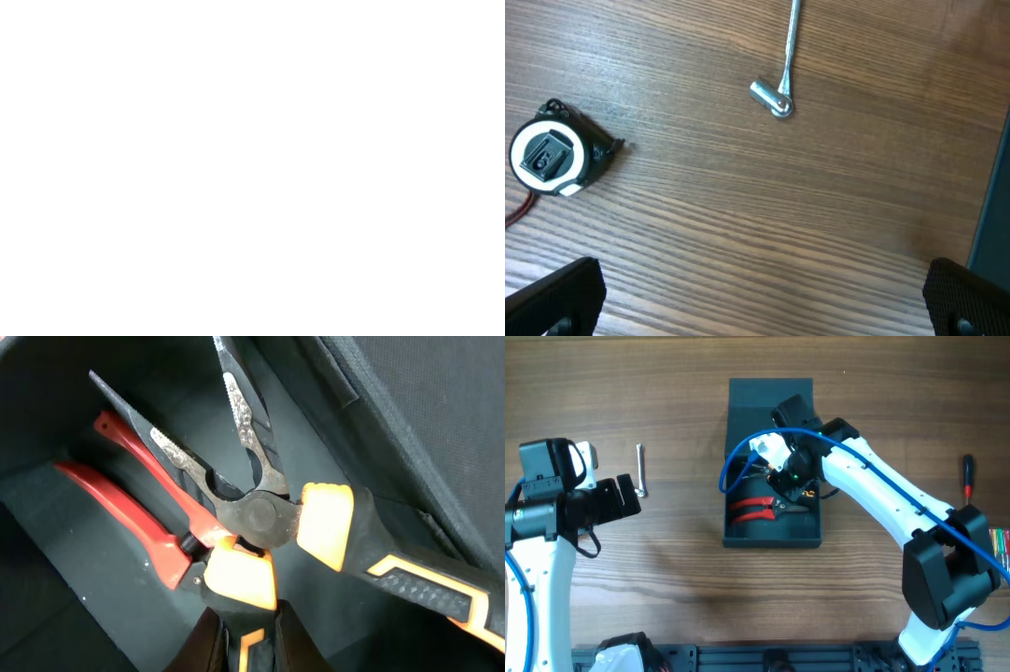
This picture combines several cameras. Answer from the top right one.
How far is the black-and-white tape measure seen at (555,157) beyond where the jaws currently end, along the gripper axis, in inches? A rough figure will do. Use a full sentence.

Depth-wise, along the approach, the black-and-white tape measure seen at (555,157) lies in front of the fingers by 5in.

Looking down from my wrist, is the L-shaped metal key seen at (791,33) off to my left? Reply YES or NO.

NO.

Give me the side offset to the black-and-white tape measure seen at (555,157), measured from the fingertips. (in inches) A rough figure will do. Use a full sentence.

Measured left/right from the fingertips, the black-and-white tape measure seen at (555,157) sits 5in left.

